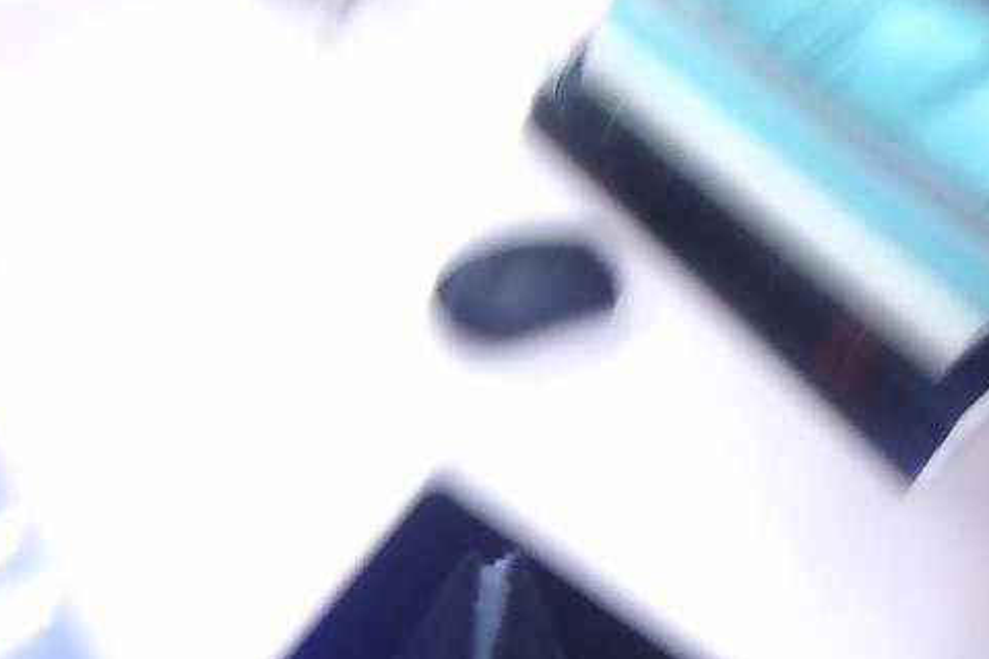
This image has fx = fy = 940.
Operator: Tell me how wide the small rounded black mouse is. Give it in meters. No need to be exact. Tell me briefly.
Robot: Probably around 0.05 m.
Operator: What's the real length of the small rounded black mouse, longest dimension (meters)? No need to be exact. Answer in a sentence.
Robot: My estimate is 0.09 m.
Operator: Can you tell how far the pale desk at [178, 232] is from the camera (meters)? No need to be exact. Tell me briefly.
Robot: Around 0.53 m.
